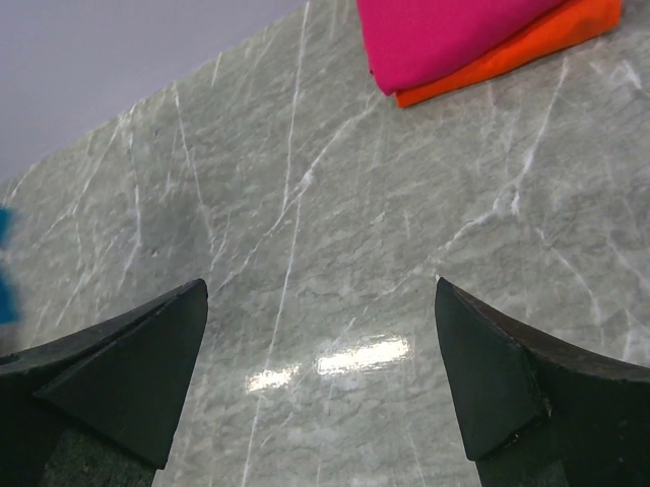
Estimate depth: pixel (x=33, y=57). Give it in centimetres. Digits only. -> 56.0
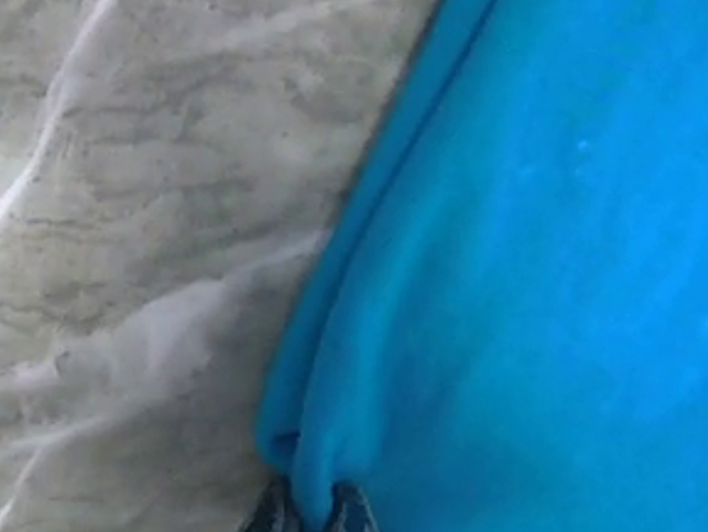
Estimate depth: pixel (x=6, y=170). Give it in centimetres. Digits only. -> 11.3
